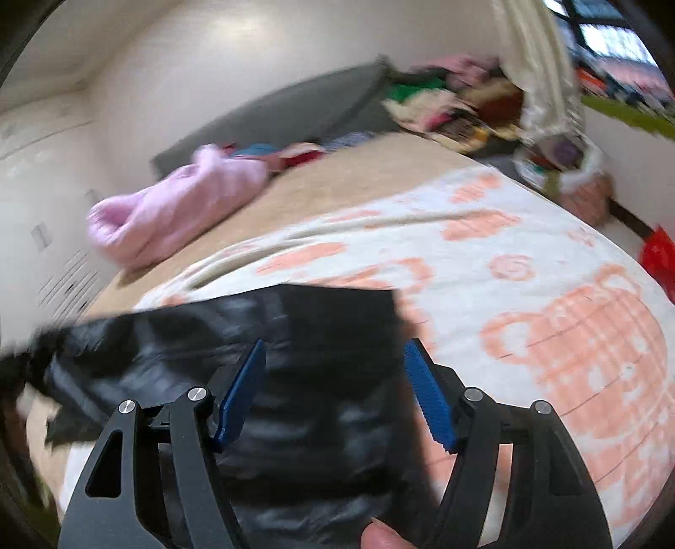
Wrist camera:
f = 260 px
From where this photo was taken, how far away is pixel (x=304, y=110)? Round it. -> Somewhere near 163 cm.
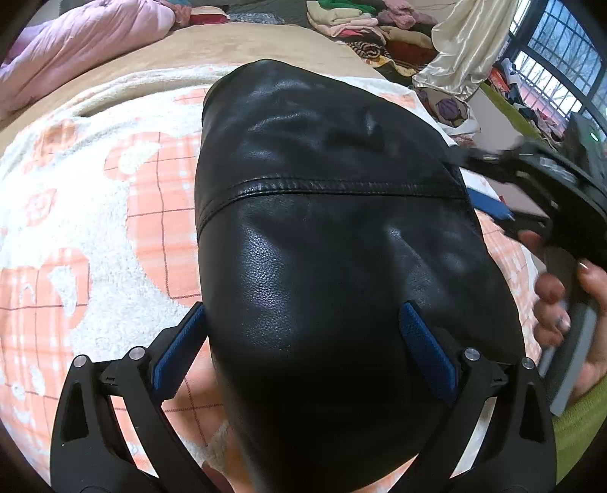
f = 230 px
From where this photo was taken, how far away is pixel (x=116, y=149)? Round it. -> Somewhere near 20 cm.
